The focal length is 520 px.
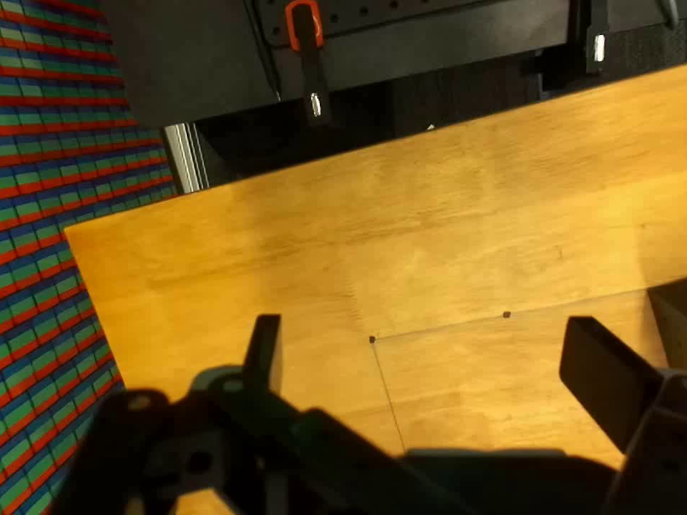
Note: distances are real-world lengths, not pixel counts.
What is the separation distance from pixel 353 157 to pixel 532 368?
208mm

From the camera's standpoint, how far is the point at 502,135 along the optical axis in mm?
359

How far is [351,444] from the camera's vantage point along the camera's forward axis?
8.9 cm

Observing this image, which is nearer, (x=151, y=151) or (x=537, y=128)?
(x=537, y=128)

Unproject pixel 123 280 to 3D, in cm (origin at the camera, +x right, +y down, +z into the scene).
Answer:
(-18.0, 1.9, 42.3)

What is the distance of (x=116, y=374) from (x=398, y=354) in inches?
25.48

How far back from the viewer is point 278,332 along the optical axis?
14.5 centimetres

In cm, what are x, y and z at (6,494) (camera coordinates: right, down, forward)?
(-41.5, 29.3, 63.2)

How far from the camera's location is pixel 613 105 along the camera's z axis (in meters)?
0.35

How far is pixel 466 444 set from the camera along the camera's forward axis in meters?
0.43

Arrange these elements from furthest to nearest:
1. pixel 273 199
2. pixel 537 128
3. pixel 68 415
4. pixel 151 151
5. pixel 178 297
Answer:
pixel 151 151 → pixel 68 415 → pixel 178 297 → pixel 273 199 → pixel 537 128

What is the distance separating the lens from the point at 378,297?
40.1 centimetres

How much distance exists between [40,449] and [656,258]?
2.458ft

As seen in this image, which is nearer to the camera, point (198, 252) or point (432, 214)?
point (432, 214)

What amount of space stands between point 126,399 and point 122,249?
34.1 cm

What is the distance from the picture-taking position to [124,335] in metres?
0.44

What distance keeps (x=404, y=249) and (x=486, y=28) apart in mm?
210

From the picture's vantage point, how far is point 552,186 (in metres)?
0.36

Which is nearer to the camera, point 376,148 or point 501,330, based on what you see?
point 376,148

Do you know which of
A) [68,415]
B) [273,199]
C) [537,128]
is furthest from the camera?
[68,415]

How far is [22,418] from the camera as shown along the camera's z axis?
0.67 metres

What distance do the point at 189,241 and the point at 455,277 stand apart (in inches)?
8.10

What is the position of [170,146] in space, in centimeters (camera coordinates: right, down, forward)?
(-39.6, -25.5, 119.0)
